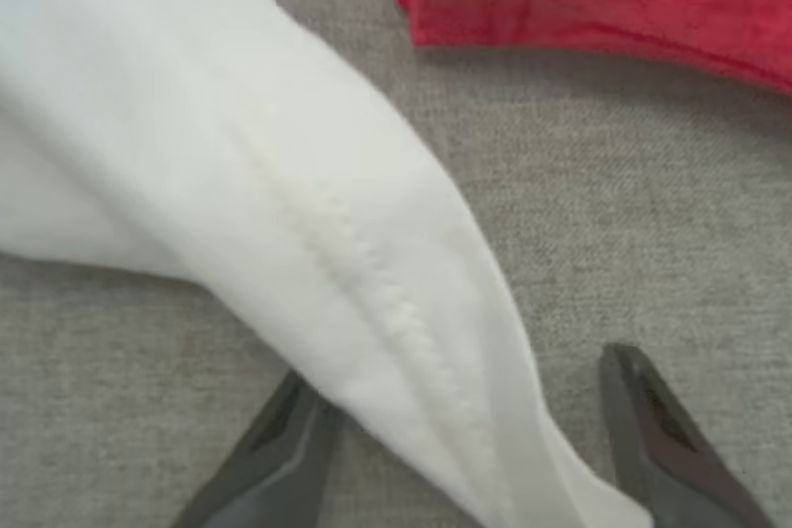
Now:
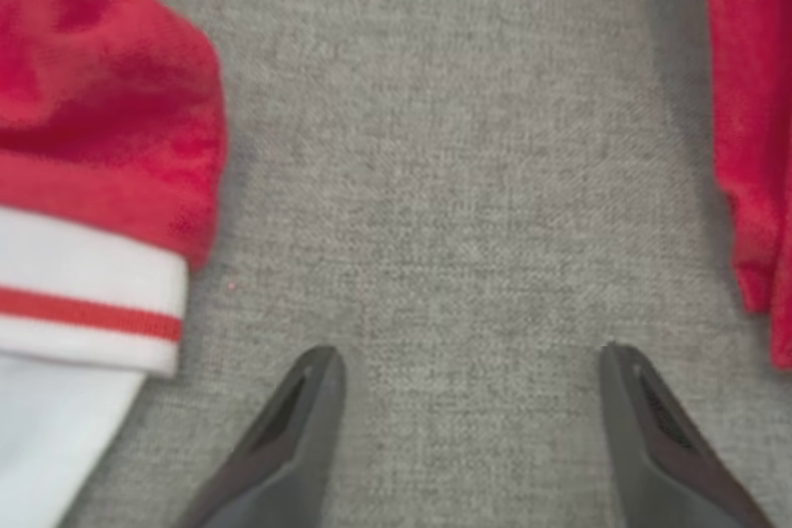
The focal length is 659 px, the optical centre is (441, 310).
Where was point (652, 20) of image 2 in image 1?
out of view
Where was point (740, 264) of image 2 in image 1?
out of view
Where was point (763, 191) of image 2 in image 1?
out of view
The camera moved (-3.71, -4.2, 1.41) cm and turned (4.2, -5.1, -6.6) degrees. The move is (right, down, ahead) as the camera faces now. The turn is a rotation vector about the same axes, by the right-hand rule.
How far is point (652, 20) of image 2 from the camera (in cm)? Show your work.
Same point in image 1: out of view, so can't triangulate
Depth by eye ≈ 12.0 cm
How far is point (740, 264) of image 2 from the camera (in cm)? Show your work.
Same point in image 1: out of view, so can't triangulate
Depth by eye ≈ 9.7 cm
